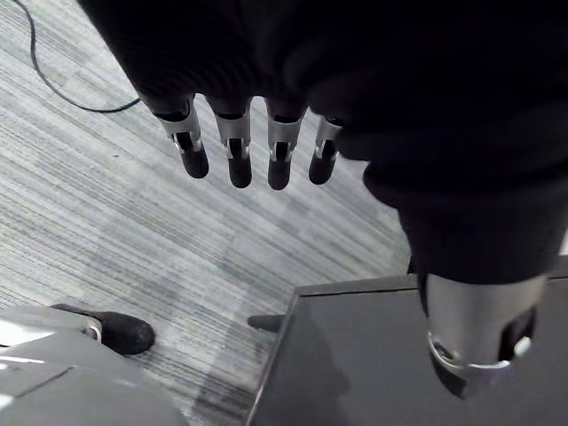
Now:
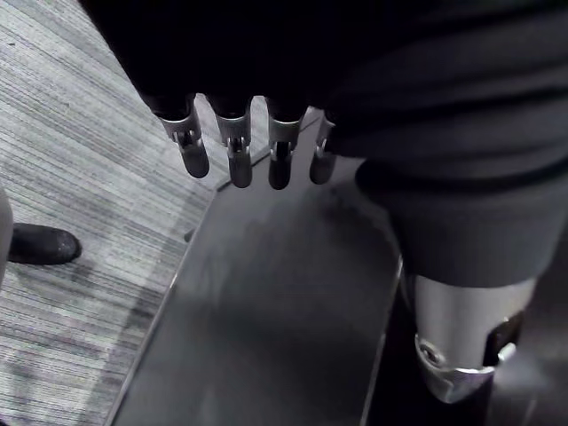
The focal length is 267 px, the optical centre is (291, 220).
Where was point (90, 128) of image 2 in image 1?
[174, 223]
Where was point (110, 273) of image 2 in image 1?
[179, 360]
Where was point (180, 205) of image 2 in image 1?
[245, 288]
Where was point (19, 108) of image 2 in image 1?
[117, 209]
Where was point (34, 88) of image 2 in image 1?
[130, 191]
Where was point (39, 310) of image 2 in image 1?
hidden
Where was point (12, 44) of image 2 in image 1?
[116, 156]
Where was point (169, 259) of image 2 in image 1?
[232, 344]
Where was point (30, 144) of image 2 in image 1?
[124, 239]
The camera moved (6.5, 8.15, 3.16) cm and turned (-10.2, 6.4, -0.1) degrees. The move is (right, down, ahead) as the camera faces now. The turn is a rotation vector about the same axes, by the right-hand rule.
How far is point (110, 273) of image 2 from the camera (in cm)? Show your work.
Match in image 1: (179, 360)
Lens distortion: small
With the camera's turn undone = (179, 360) rotated by (10.2, -6.4, 0.1) degrees = (152, 309)
Parallax in x = 152 − 110 = 42 px
Pixels from centre = 152 − 291 = -139 px
Depth = (focal length × move right − pixels from centre × move ahead) / parallax = (267 × 6.5 − (-139) × 3.16) / 42 = (1735.5 − (-439.24)) / 42 = 2174.74 / 42 = 51.8 cm
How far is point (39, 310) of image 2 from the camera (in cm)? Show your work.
Match in image 1: hidden, so can't triangulate
Depth by eye ≈ 46.1 cm
